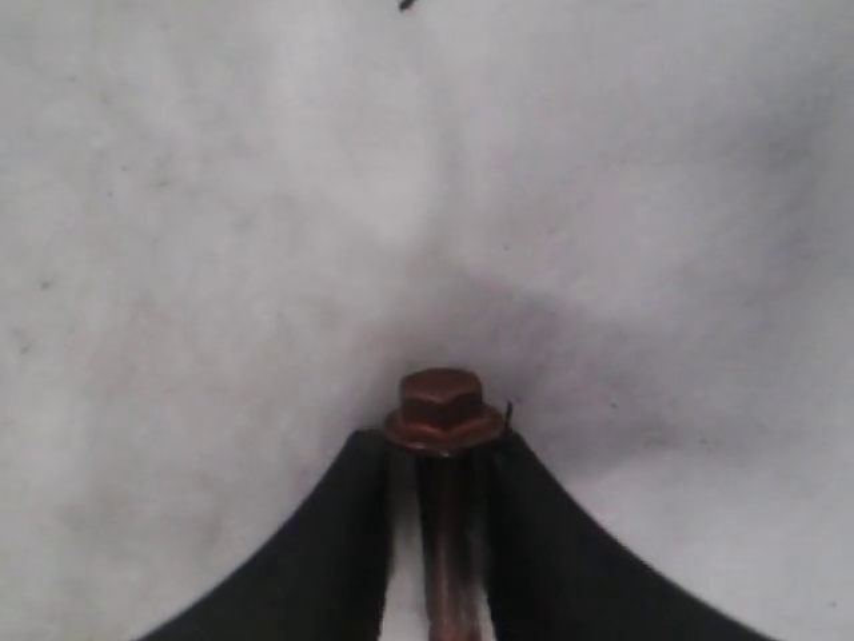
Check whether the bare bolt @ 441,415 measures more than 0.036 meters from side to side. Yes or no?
No.
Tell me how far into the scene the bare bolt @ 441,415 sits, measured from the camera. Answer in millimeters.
112 millimeters.
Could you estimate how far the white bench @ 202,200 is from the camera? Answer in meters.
0.119 meters.
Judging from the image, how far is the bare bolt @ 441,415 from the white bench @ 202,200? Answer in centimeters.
5.7 centimeters.
